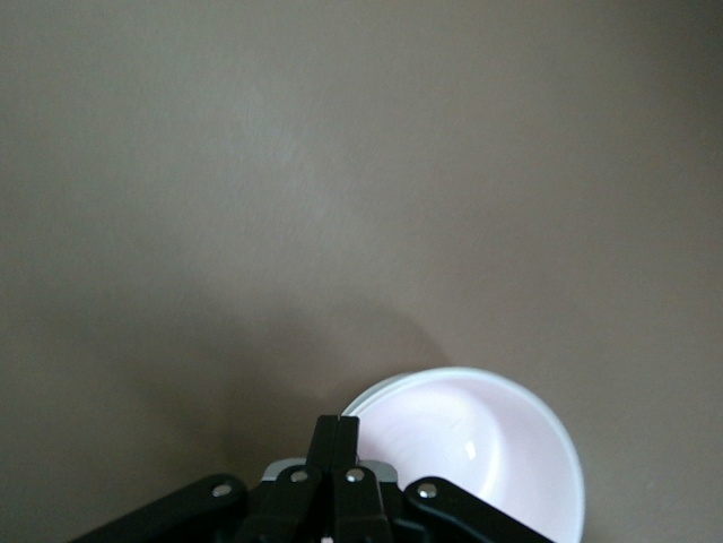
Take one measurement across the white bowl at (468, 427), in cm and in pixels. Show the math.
Actual span ≈ 11.6 cm
Edges: (356, 398), (581, 478)
Apparent span = sqrt((581 - 356)^2 + (478 - 398)^2) = 239 px
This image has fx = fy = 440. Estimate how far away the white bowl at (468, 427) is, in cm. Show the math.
Distance from the camera = focal length * actual span / apparent span = 440 * 11.6 / 239 = 21.4 cm
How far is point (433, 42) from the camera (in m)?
0.225
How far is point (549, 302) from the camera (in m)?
0.239
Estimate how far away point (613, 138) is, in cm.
24.5
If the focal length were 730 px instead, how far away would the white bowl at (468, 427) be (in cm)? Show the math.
Distance from the camera = focal length * actual span / apparent span = 730 * 11.6 / 239 = 35.4 cm
